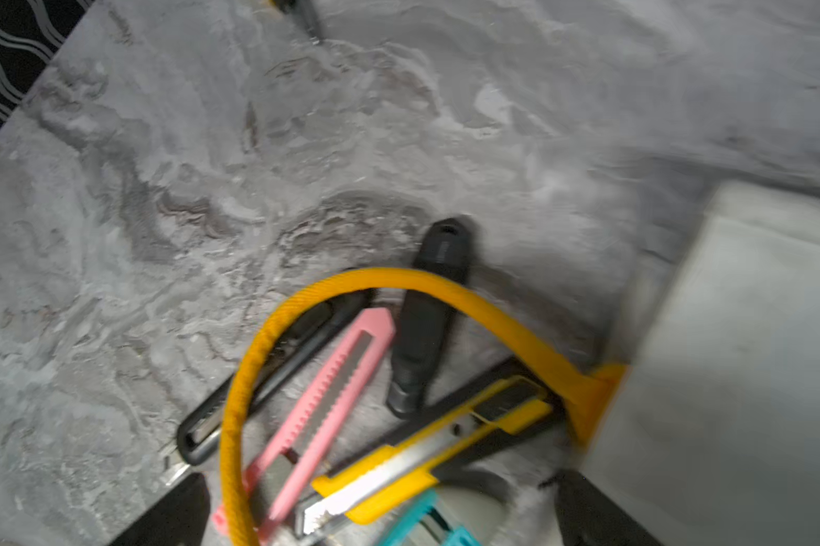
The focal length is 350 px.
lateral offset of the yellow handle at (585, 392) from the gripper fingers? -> 82 millimeters to the right, roughly.
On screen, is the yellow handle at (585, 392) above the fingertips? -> Yes.
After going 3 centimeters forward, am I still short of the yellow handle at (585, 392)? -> yes
